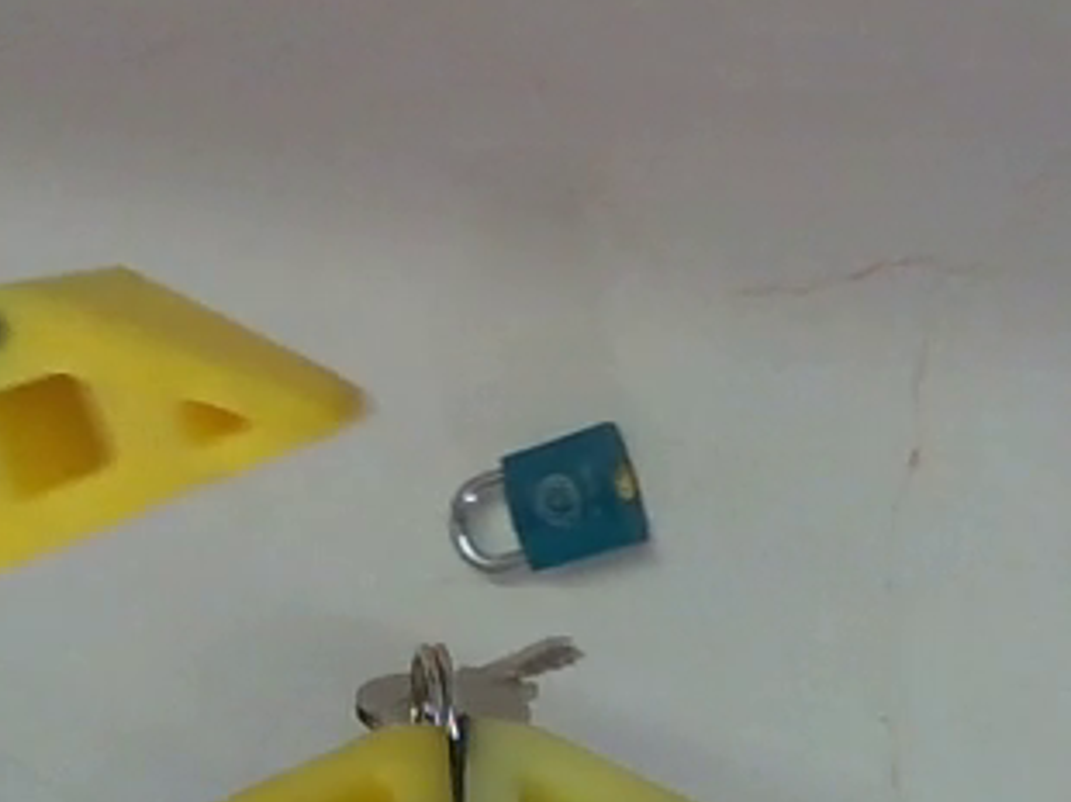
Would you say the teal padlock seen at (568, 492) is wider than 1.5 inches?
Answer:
no
